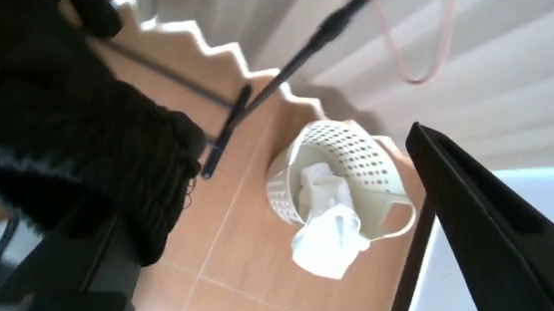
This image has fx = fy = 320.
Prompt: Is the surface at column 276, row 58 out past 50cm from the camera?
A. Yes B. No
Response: A

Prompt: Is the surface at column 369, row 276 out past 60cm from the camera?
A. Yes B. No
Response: A

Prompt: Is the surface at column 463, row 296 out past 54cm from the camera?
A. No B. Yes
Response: B

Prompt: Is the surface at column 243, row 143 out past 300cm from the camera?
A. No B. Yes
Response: A

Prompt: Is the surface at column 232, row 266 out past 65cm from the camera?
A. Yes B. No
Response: A

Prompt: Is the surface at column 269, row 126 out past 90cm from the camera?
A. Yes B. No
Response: A

